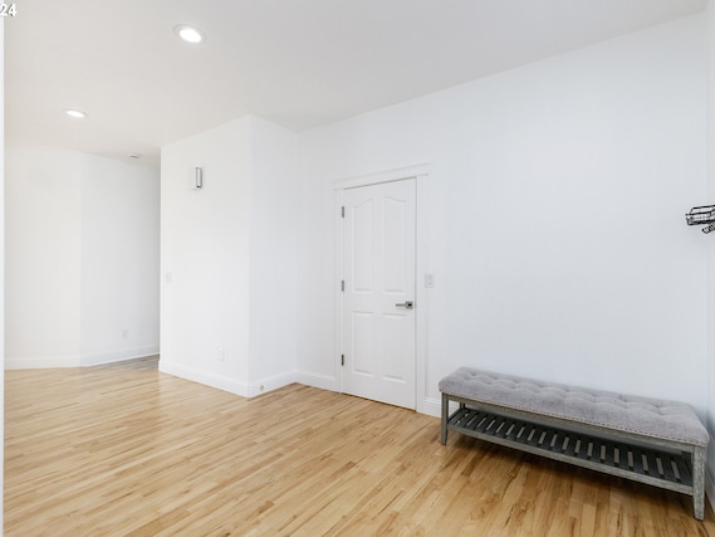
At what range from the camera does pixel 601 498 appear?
79.1 inches

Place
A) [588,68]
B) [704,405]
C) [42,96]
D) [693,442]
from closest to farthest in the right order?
[693,442], [704,405], [588,68], [42,96]

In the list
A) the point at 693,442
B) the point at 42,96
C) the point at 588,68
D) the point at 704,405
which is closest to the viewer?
the point at 693,442

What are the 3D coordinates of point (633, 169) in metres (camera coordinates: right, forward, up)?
(1.77, 2.35, 0.64)

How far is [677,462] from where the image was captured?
2.07 meters

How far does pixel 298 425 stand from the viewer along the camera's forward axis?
3003mm

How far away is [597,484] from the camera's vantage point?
2137 mm

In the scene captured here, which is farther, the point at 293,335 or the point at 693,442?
the point at 293,335

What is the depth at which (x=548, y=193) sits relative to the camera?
2.65 metres

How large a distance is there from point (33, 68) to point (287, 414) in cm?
334

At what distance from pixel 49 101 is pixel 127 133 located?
0.82 metres

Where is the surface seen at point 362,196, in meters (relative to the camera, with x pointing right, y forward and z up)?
(0.05, 3.65, 0.71)

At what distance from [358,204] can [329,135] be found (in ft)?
2.78

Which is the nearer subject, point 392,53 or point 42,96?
point 392,53

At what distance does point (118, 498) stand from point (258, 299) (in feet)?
6.49

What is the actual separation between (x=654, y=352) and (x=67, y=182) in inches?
255

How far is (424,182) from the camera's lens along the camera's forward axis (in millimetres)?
3229

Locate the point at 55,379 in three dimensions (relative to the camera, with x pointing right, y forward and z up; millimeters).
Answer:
(-3492, 4326, -1280)

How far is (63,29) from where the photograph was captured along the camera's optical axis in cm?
235

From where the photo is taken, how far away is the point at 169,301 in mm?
4553

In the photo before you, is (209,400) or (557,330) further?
(209,400)

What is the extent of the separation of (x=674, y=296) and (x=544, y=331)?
769mm

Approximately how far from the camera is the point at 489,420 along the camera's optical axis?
2.66 metres
